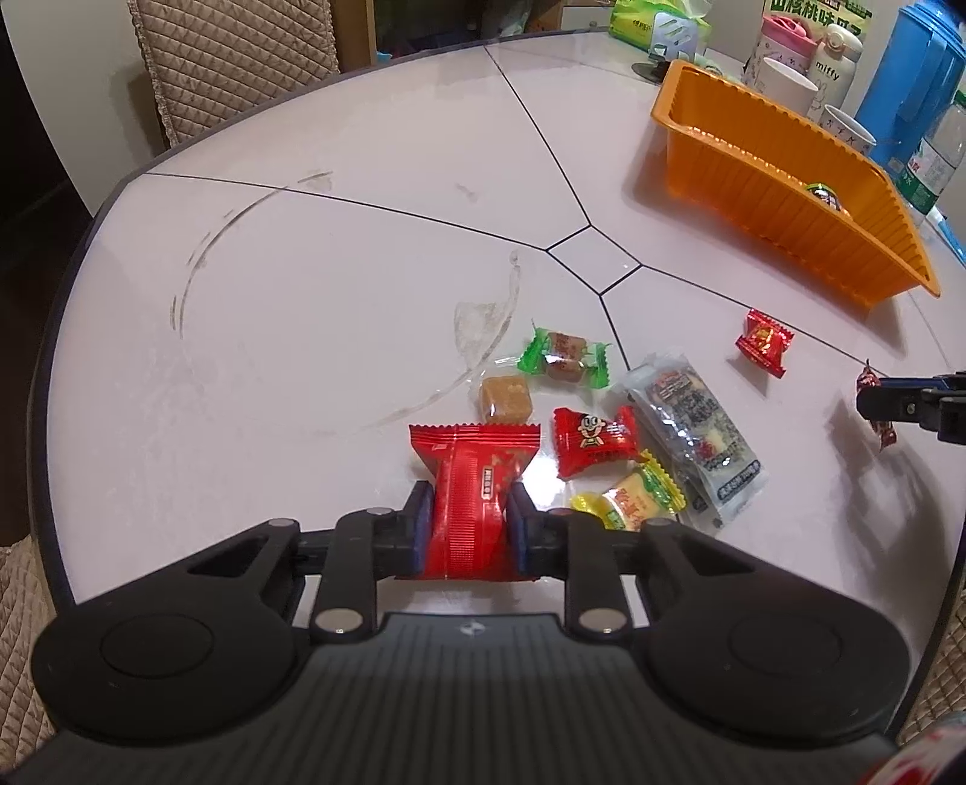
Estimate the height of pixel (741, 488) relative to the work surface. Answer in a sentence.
It's 2.2 centimetres up.
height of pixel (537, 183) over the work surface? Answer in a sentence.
Its height is 0.0 centimetres.
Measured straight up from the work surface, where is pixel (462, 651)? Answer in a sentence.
Its height is 12.6 centimetres.
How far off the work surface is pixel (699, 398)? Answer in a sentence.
It's 2.5 centimetres up.
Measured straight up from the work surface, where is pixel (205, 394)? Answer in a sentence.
Its height is 0.0 centimetres.
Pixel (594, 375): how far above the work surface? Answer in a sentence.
Its height is 1.5 centimetres.
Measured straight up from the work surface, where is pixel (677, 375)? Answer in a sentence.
Its height is 2.5 centimetres.
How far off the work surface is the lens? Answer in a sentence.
The camera is at 19.3 centimetres.
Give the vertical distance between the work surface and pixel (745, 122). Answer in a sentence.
It's 3.4 centimetres up.
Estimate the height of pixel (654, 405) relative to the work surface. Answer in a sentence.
Its height is 2.5 centimetres.
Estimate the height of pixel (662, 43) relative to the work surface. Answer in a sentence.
Its height is 5.6 centimetres.
